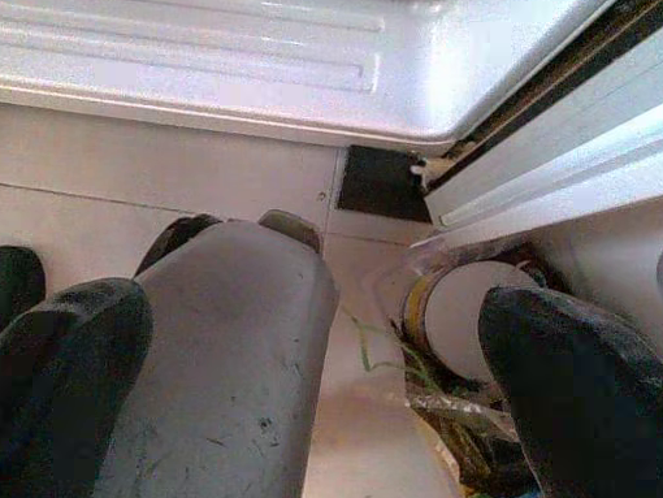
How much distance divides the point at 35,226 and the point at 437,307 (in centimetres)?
44.1

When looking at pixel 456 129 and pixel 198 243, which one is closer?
pixel 198 243

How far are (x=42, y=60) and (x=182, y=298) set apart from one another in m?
0.390

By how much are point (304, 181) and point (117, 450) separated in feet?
1.533

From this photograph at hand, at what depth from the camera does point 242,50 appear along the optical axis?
1.395ft

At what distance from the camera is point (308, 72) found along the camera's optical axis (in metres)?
0.428

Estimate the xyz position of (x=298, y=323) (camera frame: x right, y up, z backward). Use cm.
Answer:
(-0.9, -2.0, -14.6)

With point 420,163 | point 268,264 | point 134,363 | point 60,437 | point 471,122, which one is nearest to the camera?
point 60,437

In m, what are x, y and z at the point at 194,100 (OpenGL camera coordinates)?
(-0.112, 0.121, -0.424)

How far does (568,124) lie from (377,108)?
22.2 cm

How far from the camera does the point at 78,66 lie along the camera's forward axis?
1.385 ft

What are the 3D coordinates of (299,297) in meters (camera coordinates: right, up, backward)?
(-0.010, -0.014, -0.158)

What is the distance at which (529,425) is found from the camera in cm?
9.0

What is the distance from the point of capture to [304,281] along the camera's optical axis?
0.169 metres

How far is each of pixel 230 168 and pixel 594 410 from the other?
500 mm

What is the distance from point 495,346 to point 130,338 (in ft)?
0.219

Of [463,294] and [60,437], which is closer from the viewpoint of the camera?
[60,437]

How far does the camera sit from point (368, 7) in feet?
1.363

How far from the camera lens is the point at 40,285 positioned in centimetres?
53.6

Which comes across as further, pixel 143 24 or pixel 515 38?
pixel 143 24

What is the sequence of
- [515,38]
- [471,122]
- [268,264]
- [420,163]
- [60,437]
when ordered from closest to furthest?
[60,437], [268,264], [515,38], [471,122], [420,163]

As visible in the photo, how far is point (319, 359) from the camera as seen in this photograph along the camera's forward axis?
14.4cm

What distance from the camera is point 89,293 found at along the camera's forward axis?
0.082 m
